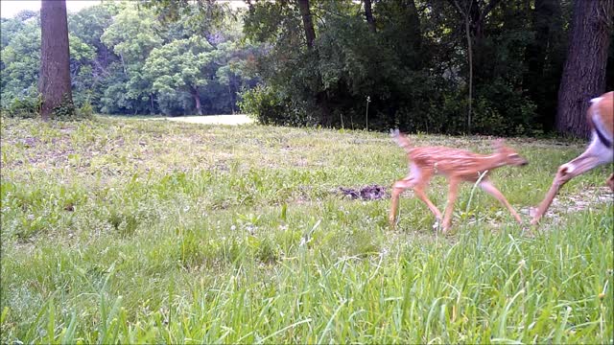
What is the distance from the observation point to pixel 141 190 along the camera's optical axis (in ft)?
14.4

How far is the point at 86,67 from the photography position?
24.1 feet

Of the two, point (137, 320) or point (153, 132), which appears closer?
point (137, 320)

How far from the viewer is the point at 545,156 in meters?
5.77

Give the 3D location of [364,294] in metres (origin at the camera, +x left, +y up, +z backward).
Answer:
(-0.22, -0.46, -1.77)

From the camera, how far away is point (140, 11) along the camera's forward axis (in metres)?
12.2

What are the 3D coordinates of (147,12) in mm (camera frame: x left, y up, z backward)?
(4630, 4630, -13562)

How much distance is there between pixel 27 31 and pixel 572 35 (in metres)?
9.74

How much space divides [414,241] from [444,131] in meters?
11.8

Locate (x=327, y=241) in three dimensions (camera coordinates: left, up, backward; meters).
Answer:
(-0.13, -0.42, -2.87)

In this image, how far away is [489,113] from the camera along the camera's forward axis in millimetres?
14305

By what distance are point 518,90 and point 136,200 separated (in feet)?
44.4

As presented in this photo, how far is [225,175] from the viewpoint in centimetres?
521

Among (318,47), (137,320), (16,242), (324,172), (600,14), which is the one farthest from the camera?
(318,47)

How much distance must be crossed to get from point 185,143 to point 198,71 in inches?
263

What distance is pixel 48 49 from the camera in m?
7.82

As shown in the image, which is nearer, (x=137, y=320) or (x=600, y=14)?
(x=137, y=320)

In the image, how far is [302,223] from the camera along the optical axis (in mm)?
3322

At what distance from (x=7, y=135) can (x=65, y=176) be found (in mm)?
2399

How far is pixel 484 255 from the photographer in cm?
198

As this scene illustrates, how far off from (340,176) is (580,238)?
3263mm

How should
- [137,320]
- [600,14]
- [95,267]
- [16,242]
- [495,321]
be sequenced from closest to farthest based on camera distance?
[495,321], [137,320], [95,267], [16,242], [600,14]

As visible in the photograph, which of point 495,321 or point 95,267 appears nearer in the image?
point 495,321
